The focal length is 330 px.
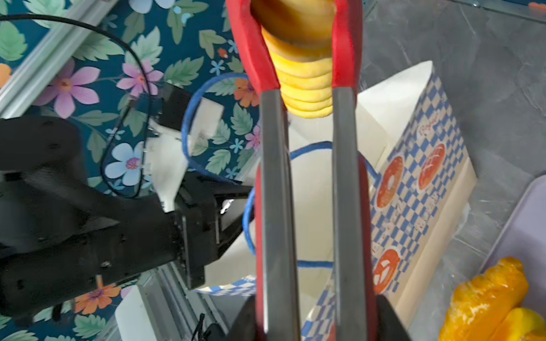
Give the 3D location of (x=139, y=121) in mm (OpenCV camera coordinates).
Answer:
(-232, -85, 610)

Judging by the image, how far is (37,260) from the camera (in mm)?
236

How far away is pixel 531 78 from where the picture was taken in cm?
44.2

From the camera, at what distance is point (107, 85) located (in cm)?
54.9

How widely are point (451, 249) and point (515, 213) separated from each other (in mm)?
94

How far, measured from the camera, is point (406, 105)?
278 mm

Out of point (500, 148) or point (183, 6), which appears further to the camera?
point (183, 6)

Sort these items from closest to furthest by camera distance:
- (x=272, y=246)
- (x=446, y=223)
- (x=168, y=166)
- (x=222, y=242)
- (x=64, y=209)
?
(x=272, y=246)
(x=64, y=209)
(x=168, y=166)
(x=222, y=242)
(x=446, y=223)

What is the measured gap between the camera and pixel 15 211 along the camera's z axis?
206 mm

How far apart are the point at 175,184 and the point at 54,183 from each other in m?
0.078

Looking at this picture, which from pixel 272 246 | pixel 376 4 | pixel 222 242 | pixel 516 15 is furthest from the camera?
pixel 376 4

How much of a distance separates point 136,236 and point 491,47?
1.879 ft

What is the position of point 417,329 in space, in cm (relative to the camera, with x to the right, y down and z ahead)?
(19.6, 19.7, 44.4)

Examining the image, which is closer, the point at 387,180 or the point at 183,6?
the point at 387,180

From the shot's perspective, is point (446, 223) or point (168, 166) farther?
point (446, 223)

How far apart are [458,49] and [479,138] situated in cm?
16.6

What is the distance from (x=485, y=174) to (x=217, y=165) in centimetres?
52.6

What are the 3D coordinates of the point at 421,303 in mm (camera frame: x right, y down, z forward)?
(205, 169, 449)

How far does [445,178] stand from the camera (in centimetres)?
36.0

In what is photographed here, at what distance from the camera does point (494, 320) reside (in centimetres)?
35.8

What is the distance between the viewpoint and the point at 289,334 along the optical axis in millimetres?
75

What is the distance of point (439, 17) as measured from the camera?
563 millimetres

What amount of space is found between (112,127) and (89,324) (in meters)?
0.418
